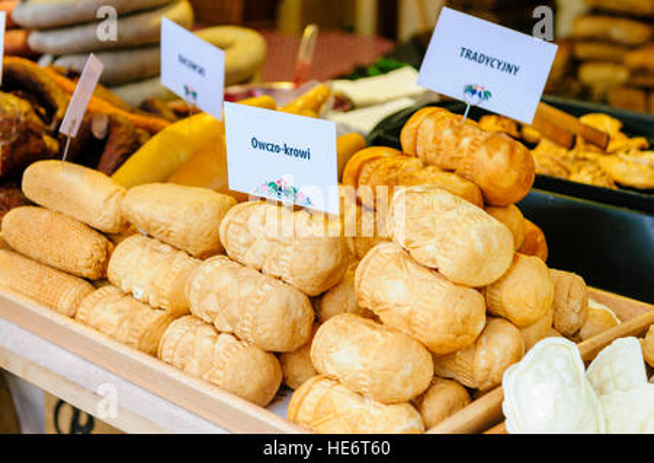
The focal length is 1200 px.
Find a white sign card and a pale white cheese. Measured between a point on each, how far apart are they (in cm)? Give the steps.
White sign card: pixel (487, 66), depth ≈ 95.6 cm
Pale white cheese: pixel (551, 392), depth ≈ 78.4 cm
Gap across the image ≈ 23.9 cm
Depth gap = 95.6 − 78.4 = 17.2 cm
Total distance = √(gap across the image² + depth gap²) = √(23.9² + 17.2²) = 29.4 cm
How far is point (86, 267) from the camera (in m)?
0.987
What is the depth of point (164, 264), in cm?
94.3
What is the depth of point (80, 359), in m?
0.935
